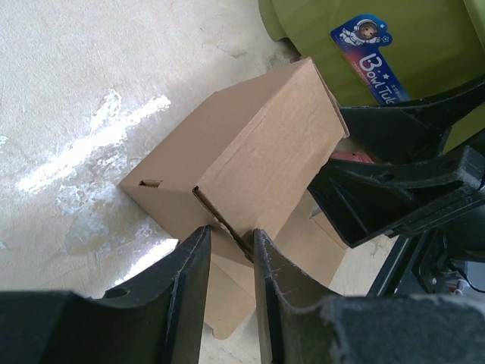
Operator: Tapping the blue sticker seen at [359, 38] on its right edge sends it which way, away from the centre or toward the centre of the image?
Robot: Toward the centre.
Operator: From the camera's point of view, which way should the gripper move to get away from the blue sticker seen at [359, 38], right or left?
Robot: Left.
